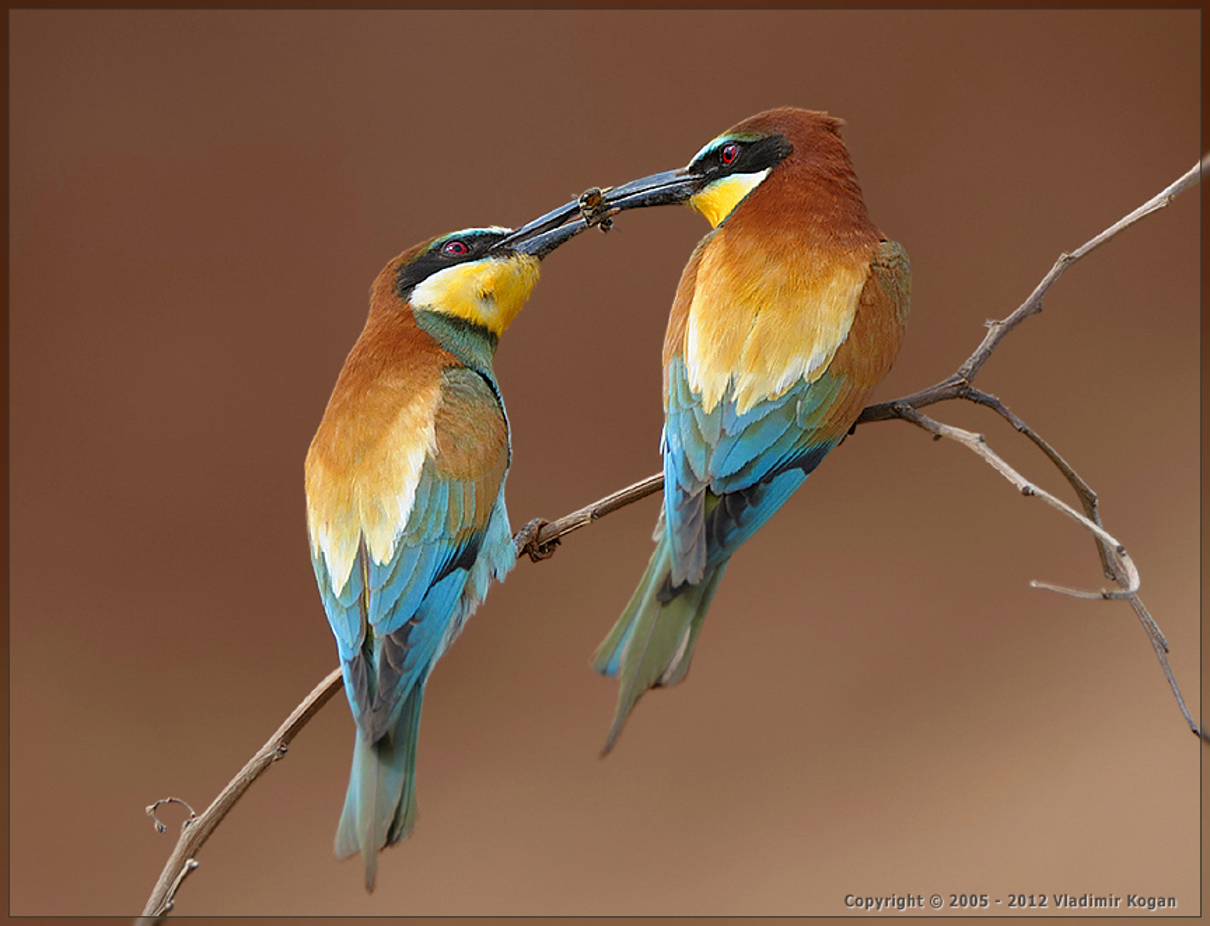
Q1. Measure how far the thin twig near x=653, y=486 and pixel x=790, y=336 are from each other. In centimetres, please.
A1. About 6.8cm.

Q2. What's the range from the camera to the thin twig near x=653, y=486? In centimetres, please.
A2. About 55.2cm.

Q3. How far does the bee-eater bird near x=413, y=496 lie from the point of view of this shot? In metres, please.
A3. About 0.574m.

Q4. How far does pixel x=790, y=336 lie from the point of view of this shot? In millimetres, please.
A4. About 549mm.

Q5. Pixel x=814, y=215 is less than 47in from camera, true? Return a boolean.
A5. True

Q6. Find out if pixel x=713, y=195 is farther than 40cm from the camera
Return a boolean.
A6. True

